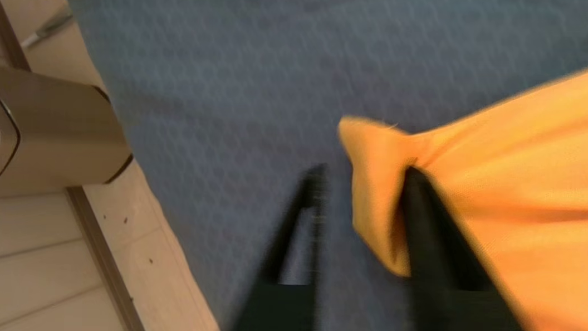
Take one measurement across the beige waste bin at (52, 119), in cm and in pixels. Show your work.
True span ≈ 25.6 cm
Endpoints: (52, 78), (52, 191)
Span in pixels = 191 - 78 = 113 px
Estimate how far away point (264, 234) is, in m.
0.161
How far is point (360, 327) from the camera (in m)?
0.148
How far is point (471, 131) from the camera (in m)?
0.127
